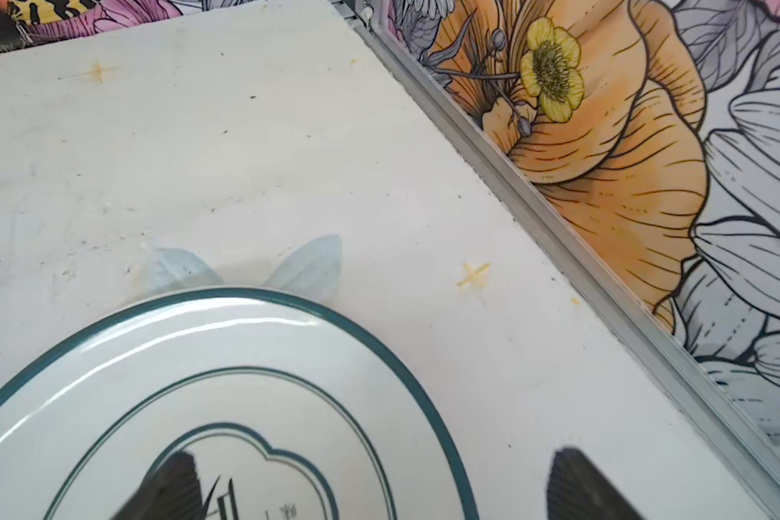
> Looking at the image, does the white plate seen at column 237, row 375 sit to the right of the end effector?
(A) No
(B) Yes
(A) No
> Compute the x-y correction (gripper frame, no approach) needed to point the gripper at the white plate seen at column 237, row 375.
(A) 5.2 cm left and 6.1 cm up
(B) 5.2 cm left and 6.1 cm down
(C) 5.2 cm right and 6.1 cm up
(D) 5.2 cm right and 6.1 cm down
(B) 5.2 cm left and 6.1 cm down
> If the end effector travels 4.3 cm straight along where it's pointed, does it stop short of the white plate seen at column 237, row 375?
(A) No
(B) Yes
(B) Yes
